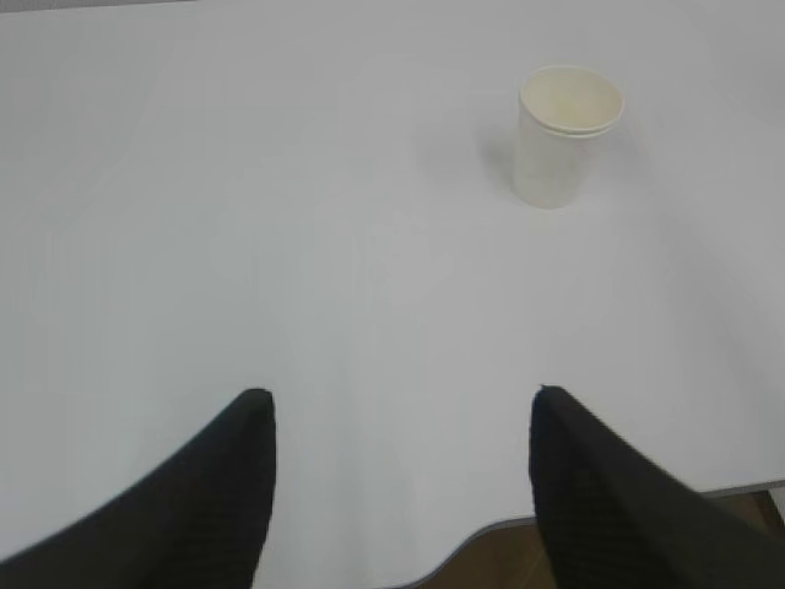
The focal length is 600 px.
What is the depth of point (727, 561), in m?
0.066
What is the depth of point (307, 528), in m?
0.329
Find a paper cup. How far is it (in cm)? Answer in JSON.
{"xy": [564, 136], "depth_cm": 40.8}
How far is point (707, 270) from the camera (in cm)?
43.7
